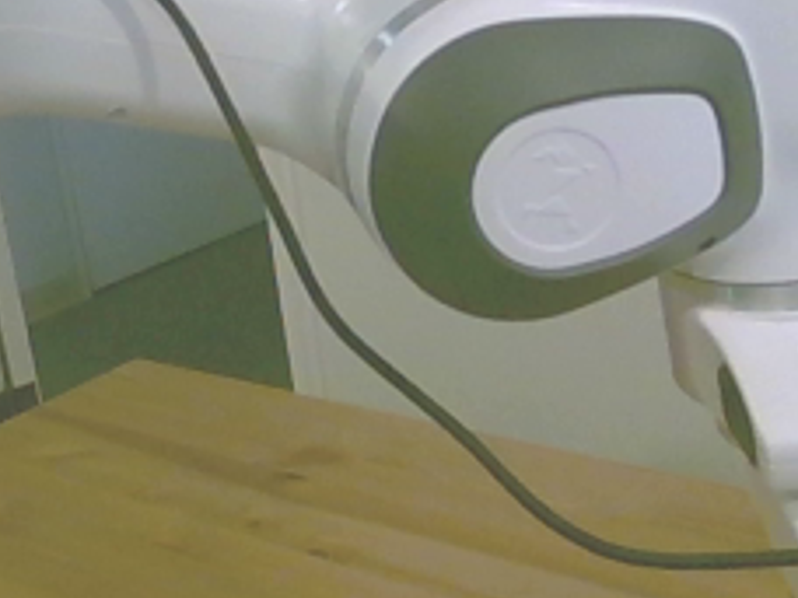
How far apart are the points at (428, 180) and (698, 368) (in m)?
0.120
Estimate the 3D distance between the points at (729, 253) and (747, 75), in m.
0.059
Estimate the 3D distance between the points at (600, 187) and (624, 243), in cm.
1.7
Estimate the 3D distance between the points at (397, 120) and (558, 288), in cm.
6.3
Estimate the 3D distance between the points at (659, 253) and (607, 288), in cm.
1.8
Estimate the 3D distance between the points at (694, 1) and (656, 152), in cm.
4.4
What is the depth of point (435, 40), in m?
0.373
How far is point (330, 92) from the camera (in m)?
0.439
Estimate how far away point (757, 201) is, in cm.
39.0
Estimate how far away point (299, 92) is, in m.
0.475
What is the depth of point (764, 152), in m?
0.386
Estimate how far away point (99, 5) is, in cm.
44.8
